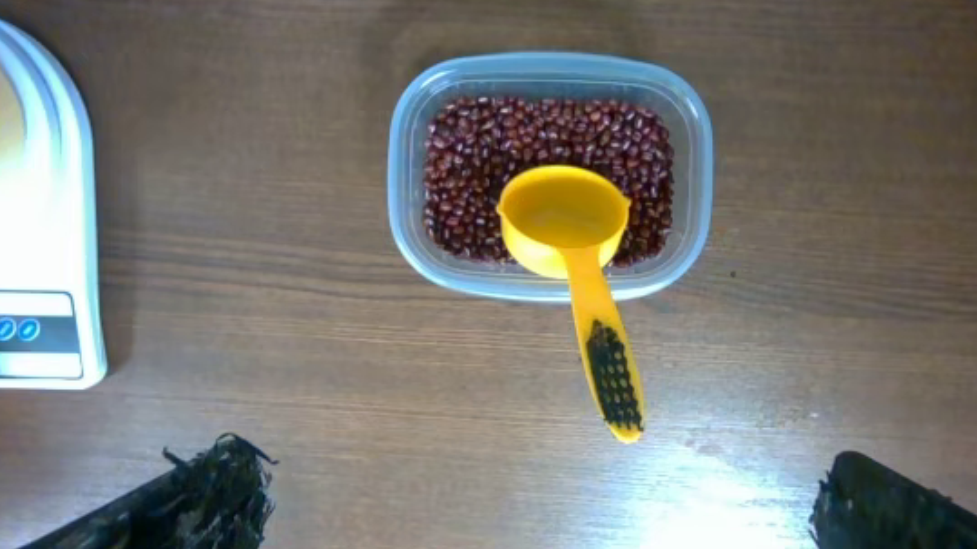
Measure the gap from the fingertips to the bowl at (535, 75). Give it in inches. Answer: The bowl at (535, 75) is 9.4 in away.
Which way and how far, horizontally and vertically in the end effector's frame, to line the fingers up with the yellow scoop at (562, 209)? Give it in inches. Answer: Shift 0.2 in to the right and 1.1 in down.
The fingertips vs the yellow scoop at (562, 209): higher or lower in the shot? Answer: The fingertips are lower in the shot.
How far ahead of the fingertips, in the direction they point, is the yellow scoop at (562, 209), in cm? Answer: 20.9 cm ahead.
